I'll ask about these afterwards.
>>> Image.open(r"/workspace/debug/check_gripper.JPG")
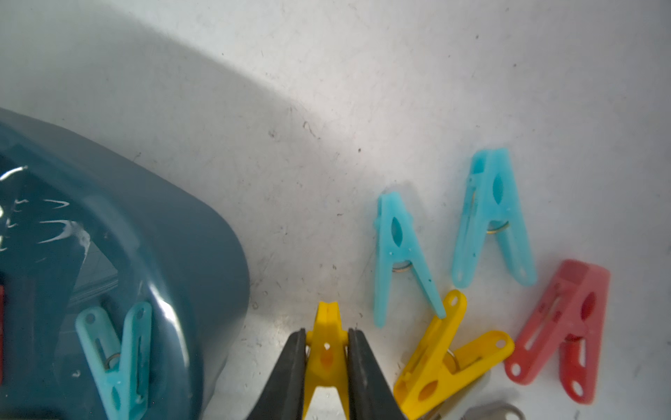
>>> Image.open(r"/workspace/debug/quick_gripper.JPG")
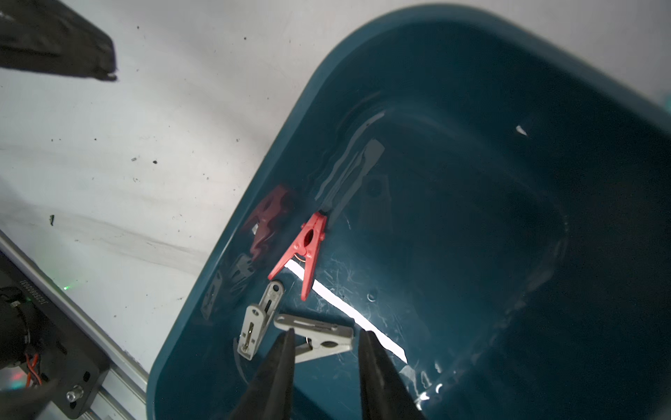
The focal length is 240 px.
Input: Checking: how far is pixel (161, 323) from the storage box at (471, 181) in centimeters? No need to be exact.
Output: 26 centimeters
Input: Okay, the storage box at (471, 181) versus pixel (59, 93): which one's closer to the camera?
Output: the storage box at (471, 181)
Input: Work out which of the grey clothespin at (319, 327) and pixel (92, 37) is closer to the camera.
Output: pixel (92, 37)
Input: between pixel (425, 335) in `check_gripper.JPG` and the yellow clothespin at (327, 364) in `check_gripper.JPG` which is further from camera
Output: pixel (425, 335) in `check_gripper.JPG`
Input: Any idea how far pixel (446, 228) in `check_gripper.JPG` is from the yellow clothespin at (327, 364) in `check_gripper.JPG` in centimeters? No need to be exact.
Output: 7 centimeters
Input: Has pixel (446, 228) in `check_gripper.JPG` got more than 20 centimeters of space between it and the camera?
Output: no
